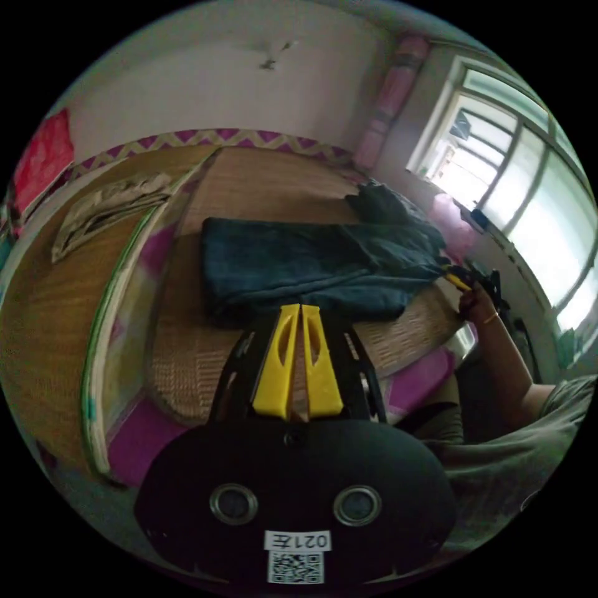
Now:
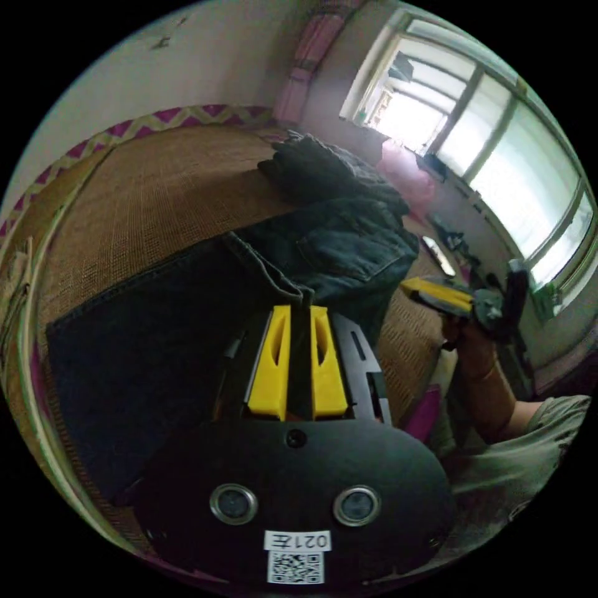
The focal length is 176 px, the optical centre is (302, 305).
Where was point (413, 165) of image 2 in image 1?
[457, 215]
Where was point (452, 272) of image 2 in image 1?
hidden
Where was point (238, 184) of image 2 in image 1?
[327, 211]
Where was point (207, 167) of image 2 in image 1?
[305, 194]
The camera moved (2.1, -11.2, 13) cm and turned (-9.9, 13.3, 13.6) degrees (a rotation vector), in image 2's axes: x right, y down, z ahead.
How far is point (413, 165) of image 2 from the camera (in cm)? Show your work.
In image 1: (457, 215)
Lens distortion: too large to triangulate
Depth ≈ 46.5 cm
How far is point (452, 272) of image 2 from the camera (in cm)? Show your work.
In image 1: hidden, so can't triangulate
Depth ≈ 41.0 cm
